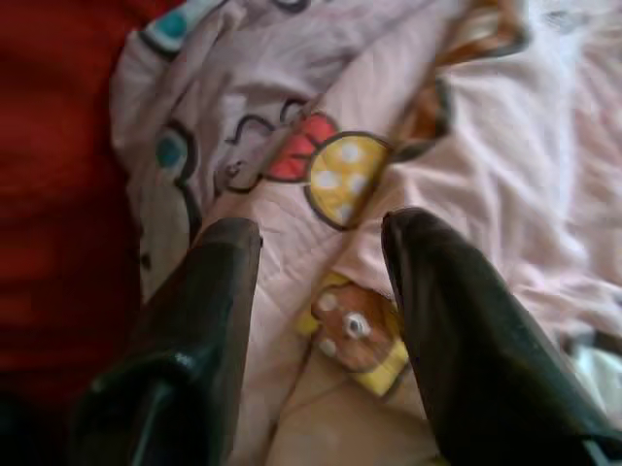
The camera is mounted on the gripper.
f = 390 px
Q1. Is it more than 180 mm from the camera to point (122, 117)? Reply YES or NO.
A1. YES

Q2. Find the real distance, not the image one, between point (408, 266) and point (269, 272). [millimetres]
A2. 150

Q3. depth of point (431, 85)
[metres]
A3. 0.260

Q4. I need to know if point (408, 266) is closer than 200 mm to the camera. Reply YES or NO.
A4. YES

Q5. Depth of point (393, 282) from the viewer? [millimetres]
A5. 107

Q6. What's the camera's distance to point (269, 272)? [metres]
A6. 0.226

